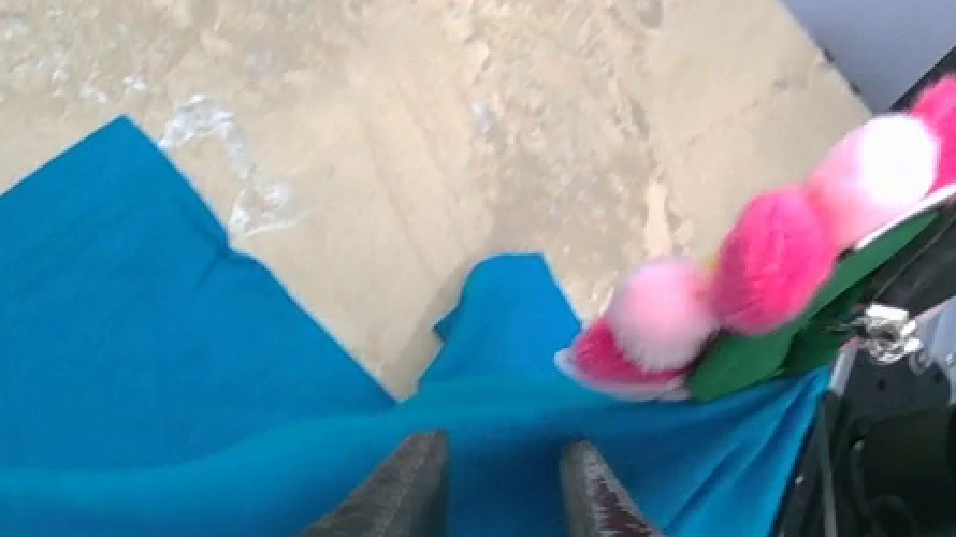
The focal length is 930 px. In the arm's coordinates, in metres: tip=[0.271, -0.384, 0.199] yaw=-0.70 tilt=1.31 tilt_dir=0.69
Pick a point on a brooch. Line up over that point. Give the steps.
Brooch: pixel (774, 258)
Going straight down, the gripper lands at: (503, 453)
Gap right in the image ≈ 0.001 m
Gap up in the image ≈ 0.010 m
Image right, in the arm's axes = (cos(yaw), sin(yaw)) = (cos(-0.70), sin(-0.70)) = (0.765, -0.644)
Image up, in the arm's axes = (-sin(yaw), cos(yaw)) = (0.644, 0.765)
Move = gap right · image right + gap up · image up = 0.001 · (0.765, -0.644) + 0.010 · (0.644, 0.765) = (0.007, 0.007) m
Goal = tip + move = (0.271, -0.384) + (0.007, 0.007) = (0.278, -0.377) m
Length of the move = √(0.007² + 0.007²) = 0.010 m
Already lined up (within 0.02 m)? 0.010 < 0.02, so yes
